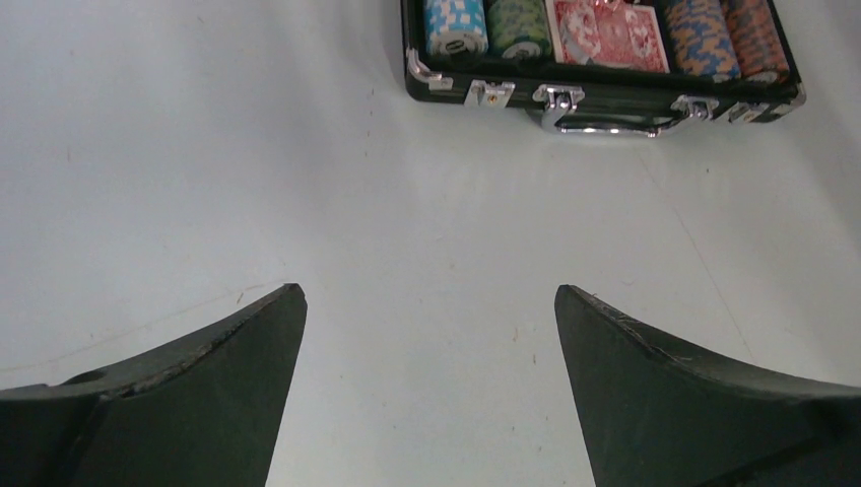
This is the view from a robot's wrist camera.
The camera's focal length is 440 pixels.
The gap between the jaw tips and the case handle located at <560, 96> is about 7 inches.
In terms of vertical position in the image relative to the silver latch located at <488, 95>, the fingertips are further down.
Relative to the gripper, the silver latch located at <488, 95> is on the right.
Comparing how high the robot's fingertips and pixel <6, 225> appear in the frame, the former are lower.
